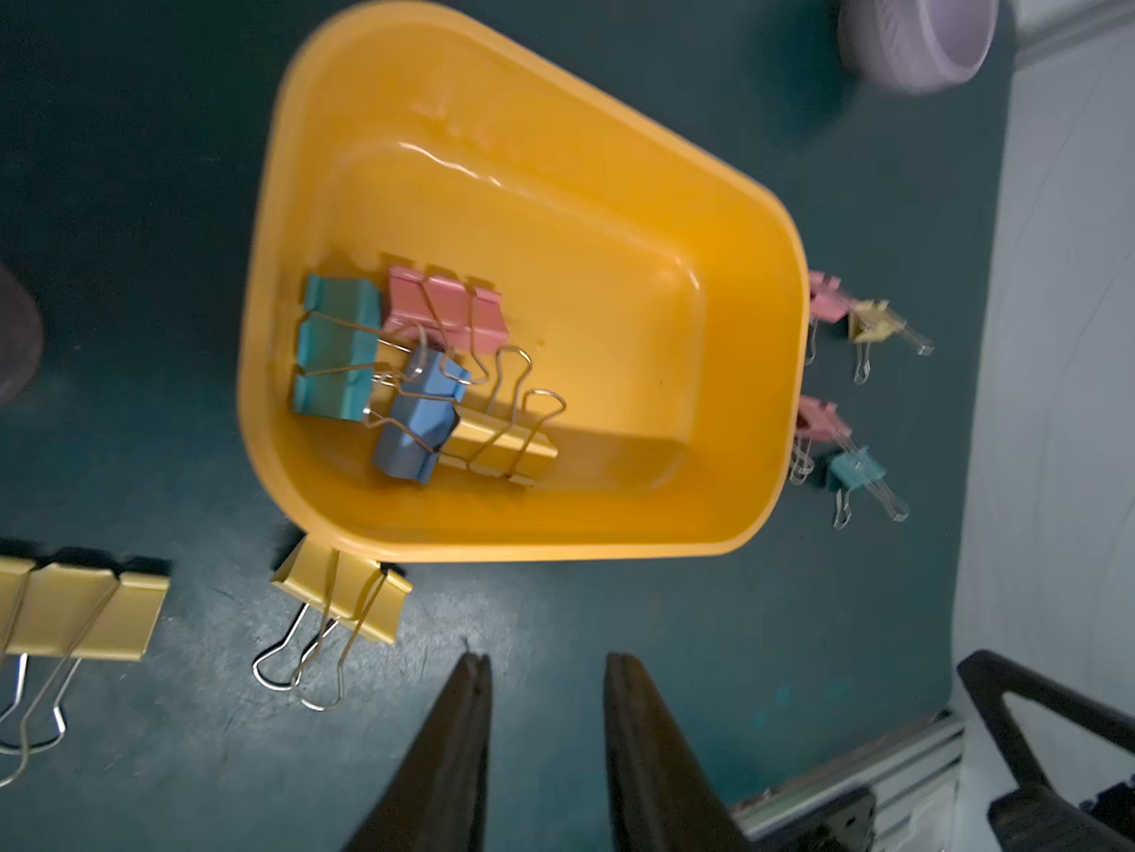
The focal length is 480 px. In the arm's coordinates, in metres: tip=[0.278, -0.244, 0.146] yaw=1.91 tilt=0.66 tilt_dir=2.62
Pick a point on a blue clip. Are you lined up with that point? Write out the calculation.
Blue clip: pixel (403, 459)
Spot straight below the gripper: (440, 565)
Offset right in the image: about -0.001 m
Offset up in the image: about 0.027 m
Image right, in the arm's axes = (cos(yaw), sin(yaw)) = (cos(1.91), sin(1.91)) = (-0.333, 0.943)
Image up, in the arm's axes = (-sin(yaw), cos(yaw)) = (-0.943, -0.333)
Move = offset right * image right + offset up * image up = -0.001 * (-0.333, 0.943) + 0.027 * (-0.943, -0.333) = (-0.025, -0.010) m
New position = tip + move = (0.278, -0.244) + (-0.025, -0.010) = (0.253, -0.254) m
Length of the move = sqrt((-0.025)^2 + (-0.010)^2) = 0.027 m
Lined up (within 0.02 m)? 0.027 >= 0.02, so no
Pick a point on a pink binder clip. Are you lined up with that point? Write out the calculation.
Pink binder clip: pixel (455, 312)
Spot straight below the gripper: (440, 565)
Offset right in the image: about 0.022 m
Offset up in the image: about 0.083 m
Image right, in the arm's axes = (cos(yaw), sin(yaw)) = (cos(1.91), sin(1.91)) = (-0.333, 0.943)
Image up, in the arm's axes = (-sin(yaw), cos(yaw)) = (-0.943, -0.333)
Move = offset right * image right + offset up * image up = 0.022 * (-0.333, 0.943) + 0.083 * (-0.943, -0.333) = (-0.086, -0.007) m
New position = tip + move = (0.278, -0.244) + (-0.086, -0.007) = (0.192, -0.251) m
Length of the move = sqrt((-0.086)^2 + (-0.007)^2) = 0.086 m
Lined up (within 0.02 m)? 0.086 >= 0.02, so no
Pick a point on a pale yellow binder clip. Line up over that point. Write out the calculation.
Pale yellow binder clip: pixel (72, 613)
Spot straight below the gripper: (440, 565)
Offset right in the image: about -0.104 m
Offset up in the image: about -0.012 m
Image right, in the arm's axes = (cos(yaw), sin(yaw)) = (cos(1.91), sin(1.91)) = (-0.333, 0.943)
Image up, in the arm's axes = (-sin(yaw), cos(yaw)) = (-0.943, -0.333)
Move = offset right * image right + offset up * image up = -0.104 * (-0.333, 0.943) + (-0.012) * (-0.943, -0.333) = (0.046, -0.094) m
New position = tip + move = (0.278, -0.244) + (0.046, -0.094) = (0.324, -0.338) m
Length of the move = sqrt(0.046^2 + (-0.094)^2) = 0.105 m
Lined up before moving (within 0.02 m)? 0.105 >= 0.02, so no
